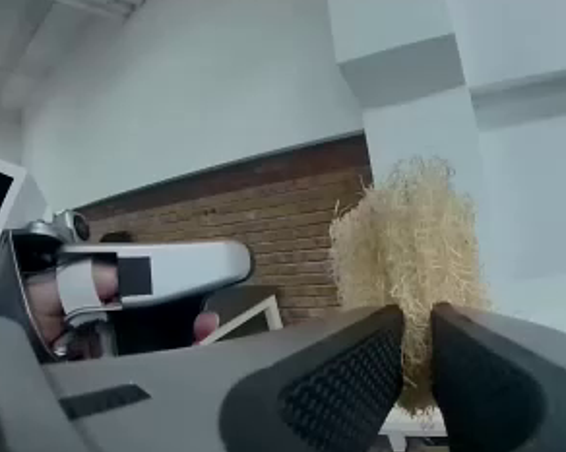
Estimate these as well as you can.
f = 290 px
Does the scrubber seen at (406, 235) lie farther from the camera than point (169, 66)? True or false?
false
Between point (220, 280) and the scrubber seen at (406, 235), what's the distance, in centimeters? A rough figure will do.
about 11 cm
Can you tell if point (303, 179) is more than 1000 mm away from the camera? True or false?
true
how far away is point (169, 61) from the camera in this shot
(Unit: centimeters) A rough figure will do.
about 167 cm
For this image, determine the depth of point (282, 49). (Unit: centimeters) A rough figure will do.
about 119 cm
